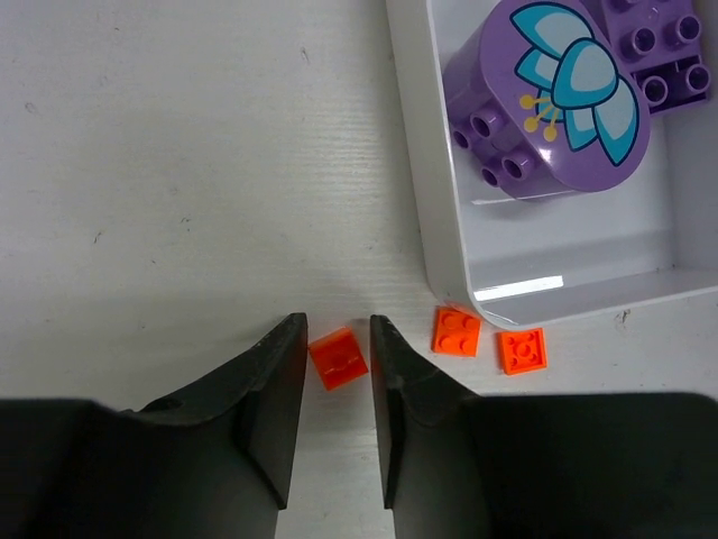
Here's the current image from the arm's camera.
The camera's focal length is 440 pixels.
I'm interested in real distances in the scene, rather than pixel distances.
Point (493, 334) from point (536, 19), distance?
10.3cm.
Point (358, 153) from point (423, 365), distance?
8.5cm.
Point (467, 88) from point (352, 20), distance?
5.0cm.
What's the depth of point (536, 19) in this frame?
12.3cm.
